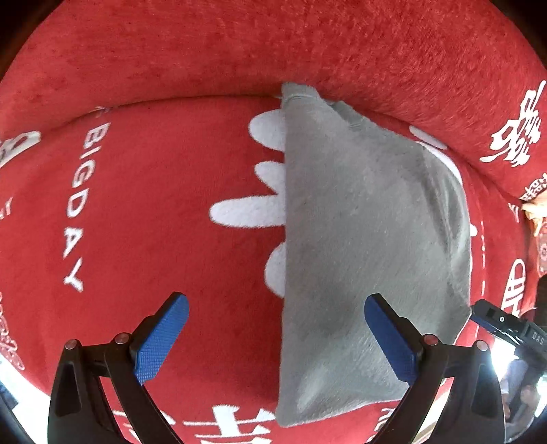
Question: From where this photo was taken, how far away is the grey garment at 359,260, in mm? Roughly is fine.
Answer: 130 millimetres.

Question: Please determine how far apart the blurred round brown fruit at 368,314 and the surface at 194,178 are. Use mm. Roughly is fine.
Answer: I'd need a view that shows the blurred round brown fruit, and this one doesn't.

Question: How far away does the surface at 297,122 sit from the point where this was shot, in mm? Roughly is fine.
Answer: 152 millimetres.

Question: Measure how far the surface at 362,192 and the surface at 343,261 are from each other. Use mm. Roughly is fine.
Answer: 51 millimetres.

